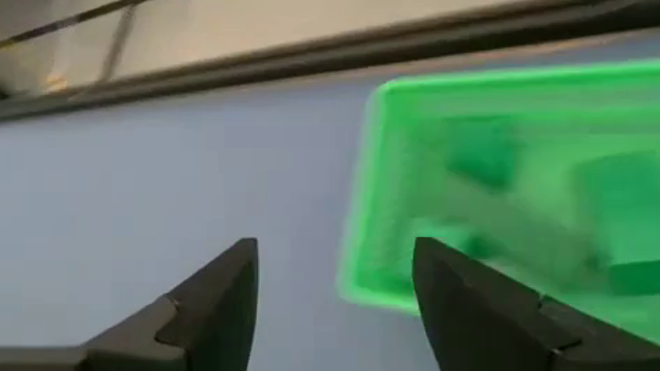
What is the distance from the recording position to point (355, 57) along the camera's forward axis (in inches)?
12.54

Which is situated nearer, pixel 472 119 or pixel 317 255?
pixel 472 119

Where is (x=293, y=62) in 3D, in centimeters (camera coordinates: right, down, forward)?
(-2.8, -9.4, 34.0)

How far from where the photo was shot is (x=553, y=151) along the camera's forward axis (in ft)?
0.783

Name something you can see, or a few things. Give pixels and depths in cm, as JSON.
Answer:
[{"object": "green tray", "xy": [367, 204], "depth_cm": 21.7}]

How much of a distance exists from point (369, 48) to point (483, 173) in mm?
129

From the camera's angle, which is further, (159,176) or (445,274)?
(159,176)

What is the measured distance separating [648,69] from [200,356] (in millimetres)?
204

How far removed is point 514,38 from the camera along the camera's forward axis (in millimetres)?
273

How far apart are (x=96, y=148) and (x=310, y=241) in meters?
0.267

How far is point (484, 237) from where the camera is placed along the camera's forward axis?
0.720 ft

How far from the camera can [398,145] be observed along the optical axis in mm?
236

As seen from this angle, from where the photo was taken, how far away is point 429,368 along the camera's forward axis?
0.781 ft

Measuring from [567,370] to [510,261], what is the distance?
16.7 centimetres

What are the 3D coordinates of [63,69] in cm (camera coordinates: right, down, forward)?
(-137.3, -60.0, 219.4)

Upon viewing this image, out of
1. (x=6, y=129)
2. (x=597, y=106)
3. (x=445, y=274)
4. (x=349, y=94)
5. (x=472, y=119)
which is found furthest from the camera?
(x=6, y=129)

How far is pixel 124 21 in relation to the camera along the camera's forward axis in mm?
2075

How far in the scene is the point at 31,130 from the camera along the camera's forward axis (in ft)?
1.623
